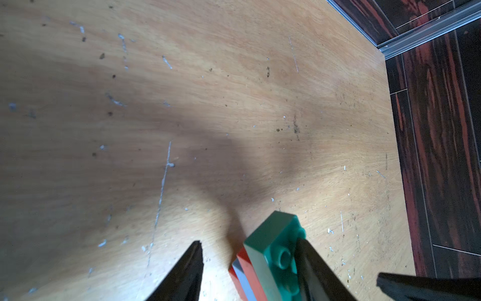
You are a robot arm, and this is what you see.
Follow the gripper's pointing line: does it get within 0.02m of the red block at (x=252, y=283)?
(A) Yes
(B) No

(B) No

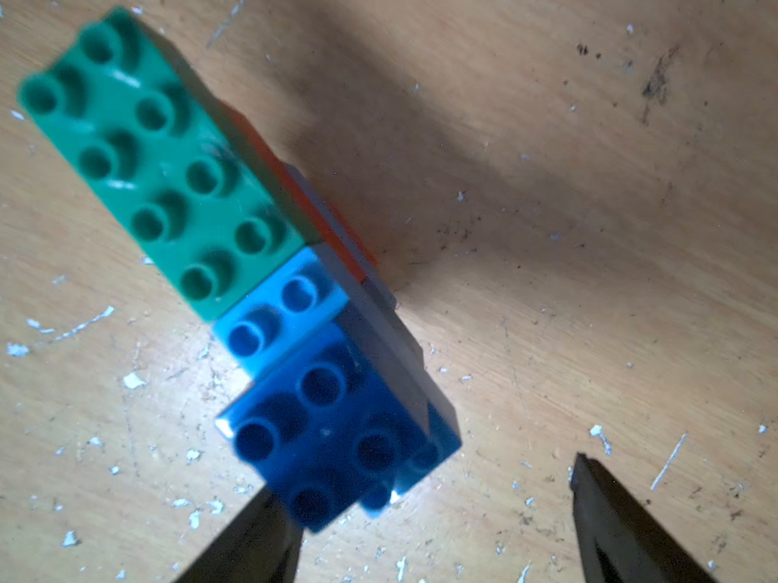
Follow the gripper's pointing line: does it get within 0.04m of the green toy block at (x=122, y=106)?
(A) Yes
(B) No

(B) No

